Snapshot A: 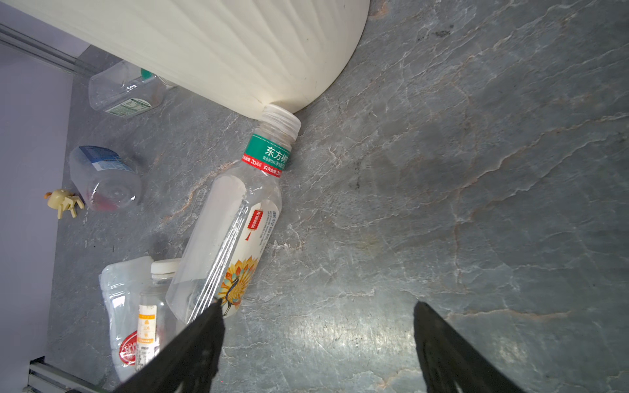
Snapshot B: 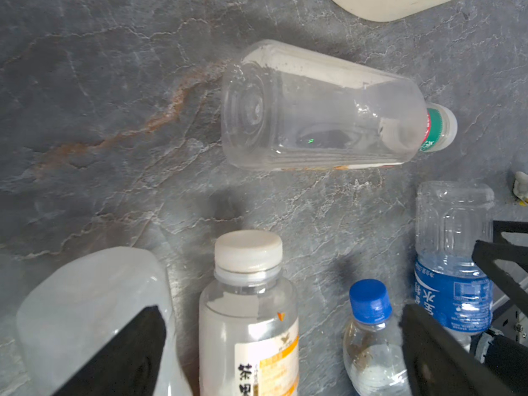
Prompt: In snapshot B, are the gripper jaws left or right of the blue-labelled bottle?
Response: left

